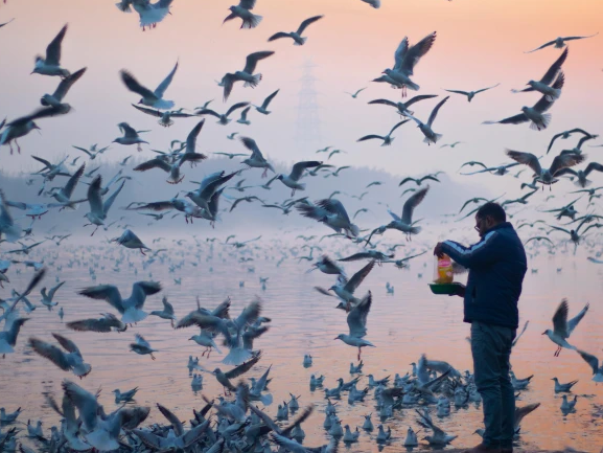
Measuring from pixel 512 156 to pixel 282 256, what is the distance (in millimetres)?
39647

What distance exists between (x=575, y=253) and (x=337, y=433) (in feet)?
161

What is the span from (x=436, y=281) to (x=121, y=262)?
38.5m

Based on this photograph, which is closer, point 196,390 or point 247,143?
point 196,390

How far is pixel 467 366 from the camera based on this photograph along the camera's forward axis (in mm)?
14817

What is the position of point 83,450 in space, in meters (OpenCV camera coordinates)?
(-2.34, 2.40, 8.96)

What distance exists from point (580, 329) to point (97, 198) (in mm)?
12267

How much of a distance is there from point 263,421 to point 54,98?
6.20 meters

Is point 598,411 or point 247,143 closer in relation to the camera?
point 598,411

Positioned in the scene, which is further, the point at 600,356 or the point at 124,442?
the point at 600,356

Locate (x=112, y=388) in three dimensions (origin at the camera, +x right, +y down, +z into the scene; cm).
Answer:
(-303, 260, 1338)

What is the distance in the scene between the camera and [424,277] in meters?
37.7

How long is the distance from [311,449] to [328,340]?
30.6 feet

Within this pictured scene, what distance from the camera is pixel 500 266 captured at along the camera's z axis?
6422 millimetres

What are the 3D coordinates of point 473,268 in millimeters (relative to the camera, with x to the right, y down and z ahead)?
(1361, 330, 6513)

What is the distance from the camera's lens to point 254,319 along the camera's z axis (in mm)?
11815

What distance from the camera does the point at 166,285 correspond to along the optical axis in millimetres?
32053

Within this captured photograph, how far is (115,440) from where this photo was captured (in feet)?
27.4

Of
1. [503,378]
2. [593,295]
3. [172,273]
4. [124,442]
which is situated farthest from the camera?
[172,273]

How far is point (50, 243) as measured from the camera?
63342 mm

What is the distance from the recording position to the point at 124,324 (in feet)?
37.6

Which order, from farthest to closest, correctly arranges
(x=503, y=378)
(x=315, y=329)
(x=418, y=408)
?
(x=315, y=329) → (x=418, y=408) → (x=503, y=378)

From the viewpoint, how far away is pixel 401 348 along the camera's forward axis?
55.8ft
